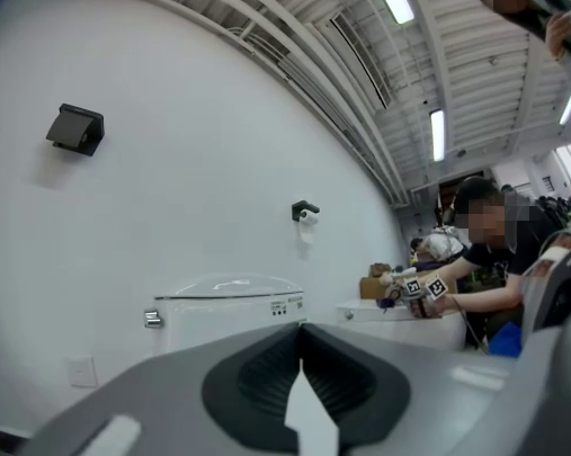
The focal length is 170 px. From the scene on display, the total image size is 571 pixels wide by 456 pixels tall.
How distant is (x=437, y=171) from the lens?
11.359ft

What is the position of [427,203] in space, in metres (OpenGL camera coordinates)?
(4.823, 0.921, -4.721)

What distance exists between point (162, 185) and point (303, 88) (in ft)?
6.819

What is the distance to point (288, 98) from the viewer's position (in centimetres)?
155.7

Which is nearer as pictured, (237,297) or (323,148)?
(237,297)

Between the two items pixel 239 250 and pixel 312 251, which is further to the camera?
pixel 312 251

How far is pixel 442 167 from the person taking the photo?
10.786 feet

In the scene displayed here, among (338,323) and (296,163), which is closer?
(338,323)

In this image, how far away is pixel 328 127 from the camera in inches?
84.92

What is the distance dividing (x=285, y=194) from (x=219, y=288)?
2.703 feet

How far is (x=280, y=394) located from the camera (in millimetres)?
73

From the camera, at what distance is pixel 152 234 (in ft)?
1.651

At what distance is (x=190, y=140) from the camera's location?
683 mm

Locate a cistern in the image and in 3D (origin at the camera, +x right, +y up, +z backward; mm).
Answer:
[232, 305], at (-113, -163, -330)

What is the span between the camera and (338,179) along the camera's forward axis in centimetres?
181.2

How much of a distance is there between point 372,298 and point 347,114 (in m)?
2.342

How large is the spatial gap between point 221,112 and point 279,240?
2.655 ft

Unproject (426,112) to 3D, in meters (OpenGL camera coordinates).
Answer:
(2.379, 2.062, -2.081)
